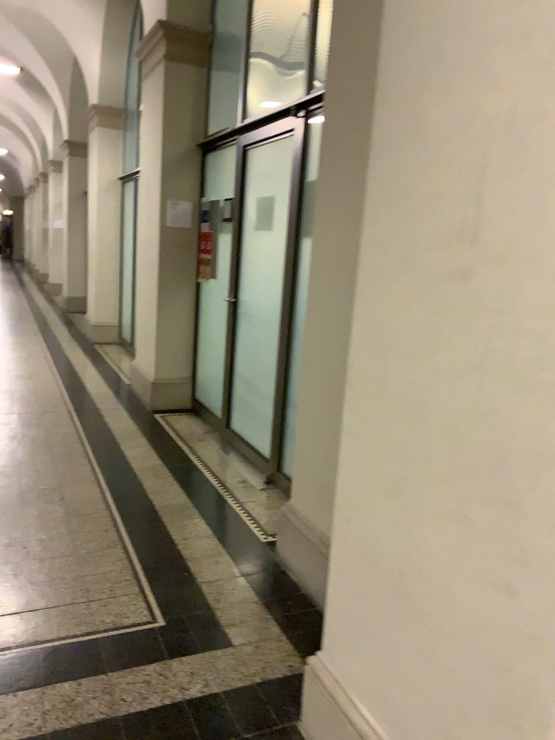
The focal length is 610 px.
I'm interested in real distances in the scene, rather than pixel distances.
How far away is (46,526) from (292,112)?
2.45 meters

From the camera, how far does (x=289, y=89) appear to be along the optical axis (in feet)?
13.1

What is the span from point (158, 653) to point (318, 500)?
2.91ft

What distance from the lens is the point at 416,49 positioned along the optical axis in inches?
53.7

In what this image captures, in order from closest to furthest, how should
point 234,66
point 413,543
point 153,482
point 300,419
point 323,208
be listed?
point 413,543 → point 323,208 → point 300,419 → point 153,482 → point 234,66

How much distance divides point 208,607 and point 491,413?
1632 mm

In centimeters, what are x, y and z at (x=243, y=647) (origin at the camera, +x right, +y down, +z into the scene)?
(-12, 99, 213)

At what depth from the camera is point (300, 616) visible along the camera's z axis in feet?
7.72

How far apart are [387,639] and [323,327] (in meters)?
1.35

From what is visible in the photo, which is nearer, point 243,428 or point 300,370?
point 300,370

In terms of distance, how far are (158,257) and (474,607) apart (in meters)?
4.18

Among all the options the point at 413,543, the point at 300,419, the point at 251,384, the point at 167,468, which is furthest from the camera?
the point at 251,384

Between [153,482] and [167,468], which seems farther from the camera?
[167,468]

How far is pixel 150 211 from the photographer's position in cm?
498

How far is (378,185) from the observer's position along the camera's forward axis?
151 centimetres

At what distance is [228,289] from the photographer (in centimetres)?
462

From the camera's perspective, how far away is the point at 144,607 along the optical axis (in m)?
2.32

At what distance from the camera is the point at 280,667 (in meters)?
2.04

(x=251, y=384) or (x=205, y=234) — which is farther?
(x=205, y=234)

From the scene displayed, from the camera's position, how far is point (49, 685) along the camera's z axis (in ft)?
6.23

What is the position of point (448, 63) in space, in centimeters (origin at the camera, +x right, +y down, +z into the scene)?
(35, -61, 126)

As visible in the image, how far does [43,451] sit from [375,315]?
3.04 meters

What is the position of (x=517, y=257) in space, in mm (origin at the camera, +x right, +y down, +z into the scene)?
(424, -184, 1080)
